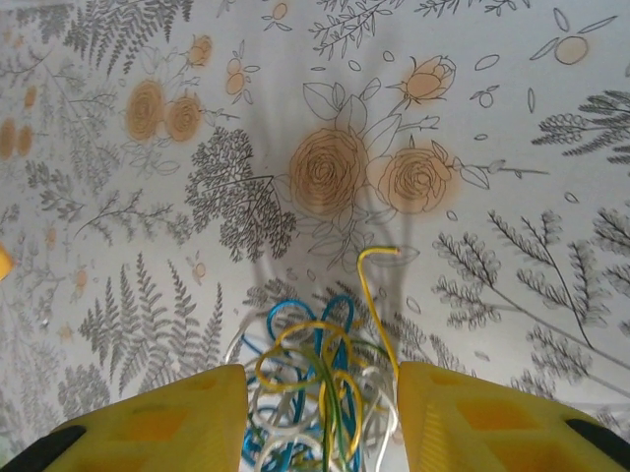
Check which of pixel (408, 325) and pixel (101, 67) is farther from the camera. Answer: pixel (101, 67)
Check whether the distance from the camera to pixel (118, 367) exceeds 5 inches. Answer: yes
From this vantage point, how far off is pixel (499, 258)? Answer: about 5.2 inches
